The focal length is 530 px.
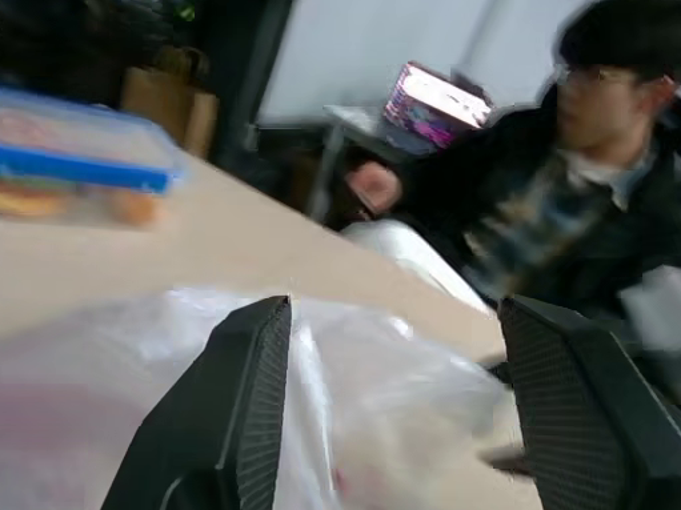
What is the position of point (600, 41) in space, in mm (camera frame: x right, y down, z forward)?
(420, -345, 858)

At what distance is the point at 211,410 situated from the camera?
0.065m

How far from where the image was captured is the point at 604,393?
2.60 inches

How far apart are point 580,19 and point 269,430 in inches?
39.29

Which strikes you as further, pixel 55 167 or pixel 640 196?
pixel 640 196

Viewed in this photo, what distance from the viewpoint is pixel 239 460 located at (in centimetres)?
6.1

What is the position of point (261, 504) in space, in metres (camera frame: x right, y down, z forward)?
(-0.011, 0.034, 0.070)

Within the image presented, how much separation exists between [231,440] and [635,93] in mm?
989

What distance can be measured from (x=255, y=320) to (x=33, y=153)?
420 millimetres

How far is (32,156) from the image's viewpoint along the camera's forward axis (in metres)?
0.423

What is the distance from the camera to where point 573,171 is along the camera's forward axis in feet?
3.147

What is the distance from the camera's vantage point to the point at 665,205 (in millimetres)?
904

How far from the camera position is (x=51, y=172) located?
0.436 metres

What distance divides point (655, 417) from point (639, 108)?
0.972 m

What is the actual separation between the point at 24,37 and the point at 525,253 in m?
1.035

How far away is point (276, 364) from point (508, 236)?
0.981 metres

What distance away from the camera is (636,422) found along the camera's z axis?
62 millimetres

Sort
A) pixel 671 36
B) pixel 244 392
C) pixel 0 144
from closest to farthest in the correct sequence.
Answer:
pixel 244 392
pixel 0 144
pixel 671 36

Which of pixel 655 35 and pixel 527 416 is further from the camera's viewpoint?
pixel 655 35

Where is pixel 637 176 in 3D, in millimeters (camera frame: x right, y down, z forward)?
(524, -139, 929)

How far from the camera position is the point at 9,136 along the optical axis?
429 mm

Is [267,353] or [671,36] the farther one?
[671,36]

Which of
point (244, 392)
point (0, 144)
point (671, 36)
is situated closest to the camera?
point (244, 392)
